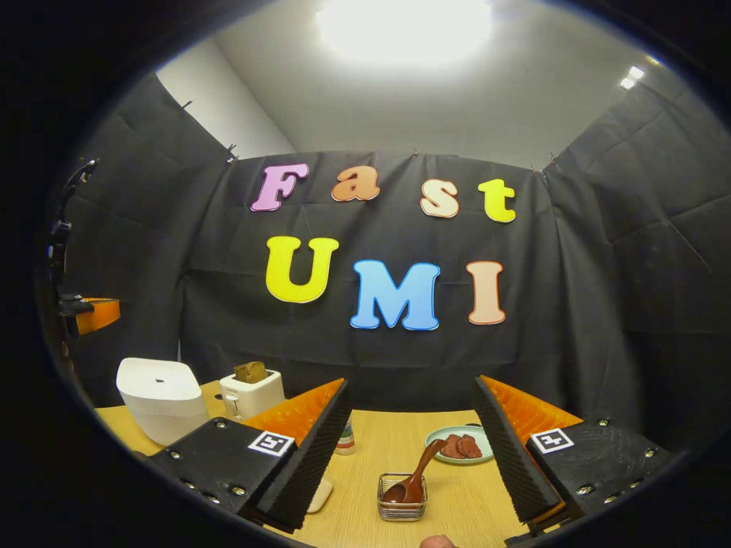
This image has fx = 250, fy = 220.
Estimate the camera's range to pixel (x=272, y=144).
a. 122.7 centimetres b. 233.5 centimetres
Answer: b.
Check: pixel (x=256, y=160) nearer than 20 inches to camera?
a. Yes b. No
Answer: b.
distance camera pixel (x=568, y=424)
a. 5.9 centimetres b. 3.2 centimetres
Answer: a.
